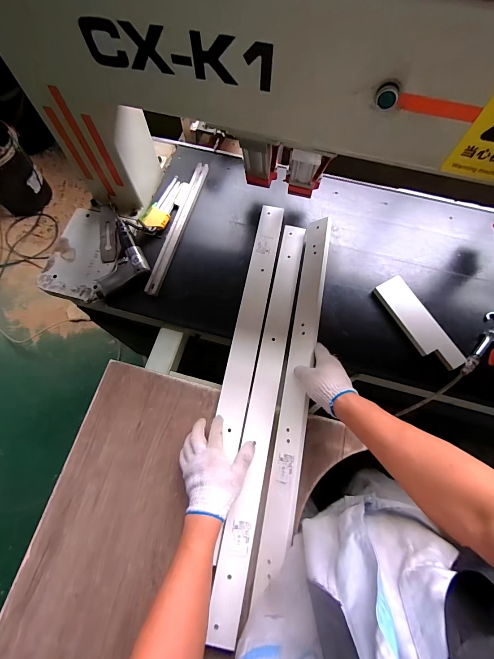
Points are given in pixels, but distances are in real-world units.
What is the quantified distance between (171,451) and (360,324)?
0.497 m

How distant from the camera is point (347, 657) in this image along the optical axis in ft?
0.620

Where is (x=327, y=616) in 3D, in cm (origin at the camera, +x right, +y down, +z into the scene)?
(5.9, 21.3, 21.9)

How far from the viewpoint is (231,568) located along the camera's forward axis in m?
0.511

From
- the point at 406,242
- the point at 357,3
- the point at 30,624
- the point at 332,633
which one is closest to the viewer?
the point at 332,633

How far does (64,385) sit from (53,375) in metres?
0.078

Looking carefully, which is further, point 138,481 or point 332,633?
point 138,481

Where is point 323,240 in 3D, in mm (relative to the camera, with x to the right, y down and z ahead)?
(179, -208, 686)

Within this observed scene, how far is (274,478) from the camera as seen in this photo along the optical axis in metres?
0.557

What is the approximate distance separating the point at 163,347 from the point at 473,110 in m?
0.671

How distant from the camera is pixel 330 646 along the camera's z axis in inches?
7.61

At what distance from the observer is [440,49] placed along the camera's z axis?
13.86 inches

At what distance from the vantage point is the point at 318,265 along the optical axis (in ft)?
2.188

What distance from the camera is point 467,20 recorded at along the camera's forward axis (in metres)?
0.323

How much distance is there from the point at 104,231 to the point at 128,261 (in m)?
0.133

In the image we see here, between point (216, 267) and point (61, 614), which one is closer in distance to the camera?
point (61, 614)

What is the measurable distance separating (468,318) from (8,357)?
1886mm

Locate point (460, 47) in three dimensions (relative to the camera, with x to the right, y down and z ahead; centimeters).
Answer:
(24.7, -32.6, 34.2)

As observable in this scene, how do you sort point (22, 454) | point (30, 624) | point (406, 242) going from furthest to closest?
1. point (22, 454)
2. point (406, 242)
3. point (30, 624)

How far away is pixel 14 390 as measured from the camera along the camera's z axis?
1.421 metres

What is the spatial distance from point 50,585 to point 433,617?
62.2 cm

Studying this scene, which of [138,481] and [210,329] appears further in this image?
[210,329]

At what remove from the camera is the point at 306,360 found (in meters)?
0.602
